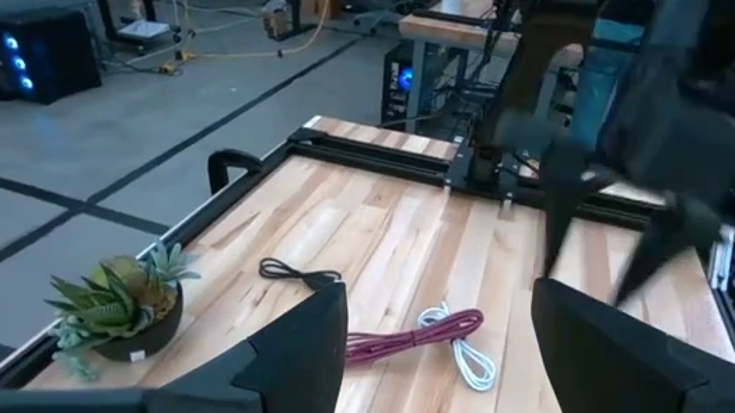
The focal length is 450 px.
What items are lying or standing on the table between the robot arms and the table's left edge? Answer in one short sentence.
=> There are black, maroon and white bundled cords and a dark pot of succulents.
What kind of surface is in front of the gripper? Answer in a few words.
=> A light wooden tabletop
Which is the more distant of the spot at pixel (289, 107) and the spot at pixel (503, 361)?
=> The spot at pixel (289, 107), it's more distant.
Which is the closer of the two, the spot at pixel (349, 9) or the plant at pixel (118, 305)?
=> That's the plant at pixel (118, 305).
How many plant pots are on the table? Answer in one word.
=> One
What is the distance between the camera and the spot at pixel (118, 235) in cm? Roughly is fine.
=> Approximately 195 cm.
